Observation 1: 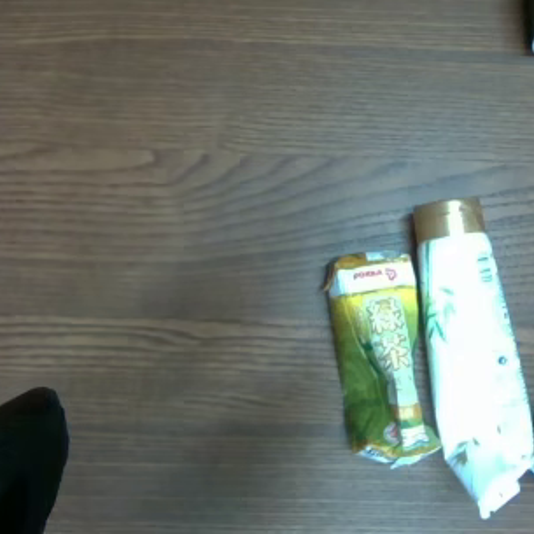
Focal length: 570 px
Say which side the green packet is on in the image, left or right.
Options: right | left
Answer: right
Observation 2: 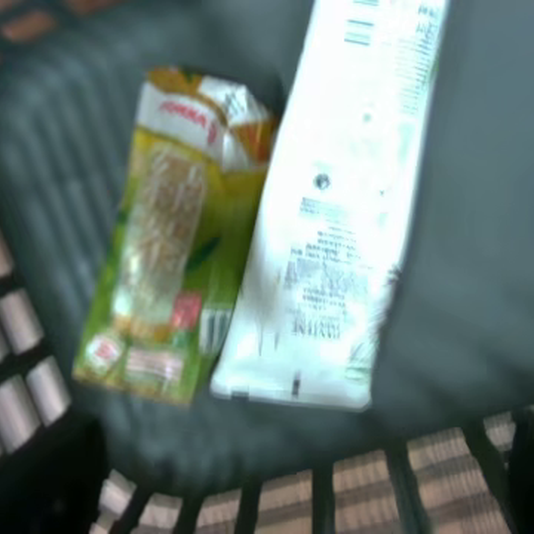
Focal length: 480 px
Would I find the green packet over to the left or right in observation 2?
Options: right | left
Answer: left
